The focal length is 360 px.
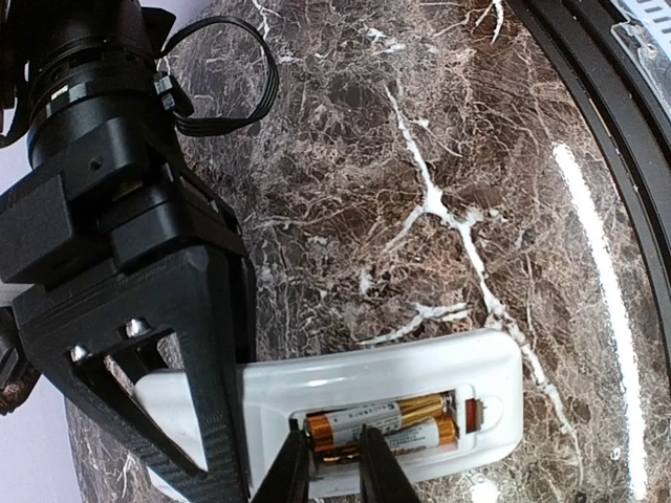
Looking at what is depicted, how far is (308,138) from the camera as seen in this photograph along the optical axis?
0.272 meters

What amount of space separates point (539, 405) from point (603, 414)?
39mm

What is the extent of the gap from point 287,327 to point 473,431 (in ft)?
0.556

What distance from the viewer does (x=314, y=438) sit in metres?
0.093

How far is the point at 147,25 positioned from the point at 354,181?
16.5cm

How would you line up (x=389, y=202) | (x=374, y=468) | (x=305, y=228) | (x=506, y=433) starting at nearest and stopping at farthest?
1. (x=374, y=468)
2. (x=506, y=433)
3. (x=389, y=202)
4. (x=305, y=228)

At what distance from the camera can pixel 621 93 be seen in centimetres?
15.9

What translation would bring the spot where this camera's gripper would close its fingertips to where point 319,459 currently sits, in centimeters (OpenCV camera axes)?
(-0.5, 0.6, 0.1)

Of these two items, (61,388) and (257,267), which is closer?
(61,388)

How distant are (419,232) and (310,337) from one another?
3.96 inches

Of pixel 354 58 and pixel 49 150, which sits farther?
pixel 354 58

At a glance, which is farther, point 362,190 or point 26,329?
point 362,190

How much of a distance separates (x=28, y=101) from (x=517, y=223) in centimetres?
24.1

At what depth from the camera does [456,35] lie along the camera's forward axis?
224 millimetres

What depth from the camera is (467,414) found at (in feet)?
0.320

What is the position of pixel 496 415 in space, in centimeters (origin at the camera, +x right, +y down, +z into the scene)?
(5.4, 5.2, 9.8)

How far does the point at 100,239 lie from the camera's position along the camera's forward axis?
0.228 ft

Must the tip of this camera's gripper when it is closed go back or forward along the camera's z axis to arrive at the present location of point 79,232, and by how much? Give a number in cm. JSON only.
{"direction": "back", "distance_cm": 3.1}

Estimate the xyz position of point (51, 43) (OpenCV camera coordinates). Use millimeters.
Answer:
(-98, -74, 86)

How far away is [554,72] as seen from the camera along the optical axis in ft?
0.605

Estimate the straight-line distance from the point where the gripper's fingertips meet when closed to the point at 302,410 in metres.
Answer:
0.014

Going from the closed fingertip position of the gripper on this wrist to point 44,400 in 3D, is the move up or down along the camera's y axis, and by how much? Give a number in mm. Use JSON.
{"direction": "down", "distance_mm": 189}

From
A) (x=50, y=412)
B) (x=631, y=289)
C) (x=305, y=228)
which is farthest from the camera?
(x=50, y=412)

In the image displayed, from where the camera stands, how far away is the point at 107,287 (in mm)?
76

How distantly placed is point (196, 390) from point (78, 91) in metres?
0.095

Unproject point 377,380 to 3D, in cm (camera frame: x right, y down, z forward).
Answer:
(1.5, 3.7, 9.9)

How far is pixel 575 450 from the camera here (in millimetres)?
145
